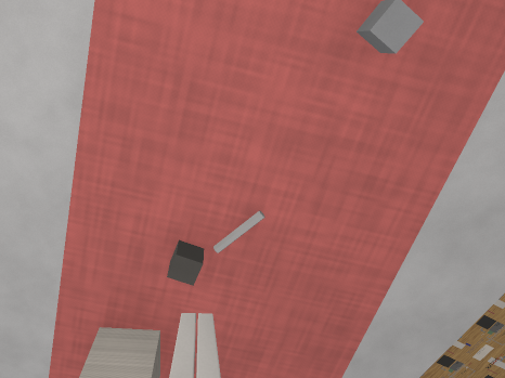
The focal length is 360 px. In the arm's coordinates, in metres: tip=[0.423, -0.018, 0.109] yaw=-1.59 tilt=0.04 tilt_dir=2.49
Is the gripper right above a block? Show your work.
Block: pixel (185, 262)
Spot straight below the gripper: (204, 198)
Offset right in the picture ≈ -0.012 m
Offset up in the picture ≈ -0.043 m
Picture right, in the arm's axes = (cos(yaw), sin(yaw)) = (cos(-1.59), sin(-1.59)) = (-0.019, -1.000)
Picture up, in the arm's axes = (-sin(yaw), cos(yaw)) = (1.000, -0.019)
Move = offset right × picture right + offset up × picture up = -0.012 × (-0.019, -1.000) + (-0.043) × (1.000, -0.019) = (-0.043, 0.013) m
Target = tip + move = (0.423, -0.018) + (-0.043, 0.013) = (0.380, -0.005) m
Distance to move = √((-0.043)² + 0.013²) = 0.045 m
Lined up (within 0.02 m)? 0.045 ≥ 0.02, so no
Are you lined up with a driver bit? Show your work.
Driver bit: pixel (238, 232)
Spot straight below the gripper: (204, 198)
Offset right in the picture ≈ 0.027 m
Offset up in the picture ≈ -0.024 m
Picture right, in the arm's axes = (cos(yaw), sin(yaw)) = (cos(-1.59), sin(-1.59)) = (-0.019, -1.000)
Picture up, in the arm's axes = (-sin(yaw), cos(yaw)) = (1.000, -0.019)
Move = offset right × picture right + offset up × picture up = 0.027 × (-0.019, -1.000) + (-0.024) × (1.000, -0.019) = (-0.025, -0.027) m
Target = tip + move = (0.423, -0.018) + (-0.025, -0.027) = (0.398, -0.045) m
Distance to move = √((-0.025)² + (-0.027)²) = 0.037 m
Lined up (within 0.02 m)? 0.037 ≥ 0.02, so no
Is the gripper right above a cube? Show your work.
Cube: pixel (390, 26)
Spot straight below the gripper: (204, 198)
Offset right in the picture ≈ 0.105 m
Offset up in the picture ≈ 0.122 m
Picture right, in the arm's axes = (cos(yaw), sin(yaw)) = (cos(-1.59), sin(-1.59)) = (-0.019, -1.000)
Picture up, in the arm's axes = (-sin(yaw), cos(yaw)) = (1.000, -0.019)
Move = offset right × picture right + offset up × picture up = 0.105 × (-0.019, -1.000) + 0.122 × (1.000, -0.019) = (0.120, -0.107) m
Target = tip + move = (0.423, -0.018) + (0.120, -0.107) = (0.543, -0.125) m
Distance to move = √(0.120² + (-0.107)²) = 0.161 m
Lined up (within 0.02 m)? 0.161 ≥ 0.02, so no
